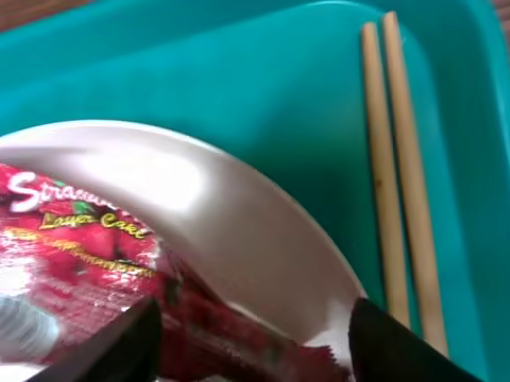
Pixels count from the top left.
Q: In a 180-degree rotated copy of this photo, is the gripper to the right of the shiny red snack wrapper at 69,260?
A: No.
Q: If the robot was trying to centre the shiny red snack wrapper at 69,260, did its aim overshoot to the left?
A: No.
